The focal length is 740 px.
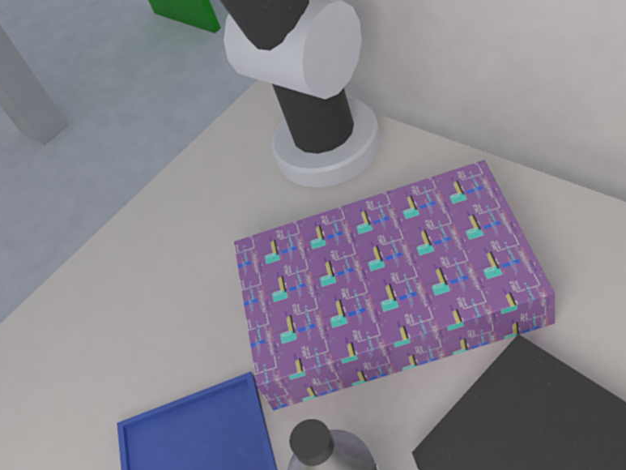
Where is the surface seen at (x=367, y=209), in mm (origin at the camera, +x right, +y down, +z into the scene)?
(62, -29, 837)

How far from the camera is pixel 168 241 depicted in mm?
968

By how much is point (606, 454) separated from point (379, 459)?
0.206 meters

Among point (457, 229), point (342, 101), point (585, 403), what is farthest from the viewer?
point (342, 101)

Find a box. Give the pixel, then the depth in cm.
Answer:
[388, 285], 76.3 cm

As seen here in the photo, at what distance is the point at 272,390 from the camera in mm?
741

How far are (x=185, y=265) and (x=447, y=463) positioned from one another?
43.1 centimetres

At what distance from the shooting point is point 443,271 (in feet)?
2.484

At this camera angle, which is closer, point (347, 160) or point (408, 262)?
point (408, 262)

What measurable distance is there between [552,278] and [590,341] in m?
0.084

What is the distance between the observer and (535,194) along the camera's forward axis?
0.862 m

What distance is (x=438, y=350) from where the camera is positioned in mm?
745

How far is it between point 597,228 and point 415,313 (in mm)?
240

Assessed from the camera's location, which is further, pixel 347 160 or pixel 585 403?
pixel 347 160

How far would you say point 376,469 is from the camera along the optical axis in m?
0.569

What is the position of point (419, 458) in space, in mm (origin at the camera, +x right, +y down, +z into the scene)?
(95, 199, 657)

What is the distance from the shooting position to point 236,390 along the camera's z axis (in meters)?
0.795

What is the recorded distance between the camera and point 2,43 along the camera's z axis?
2178mm
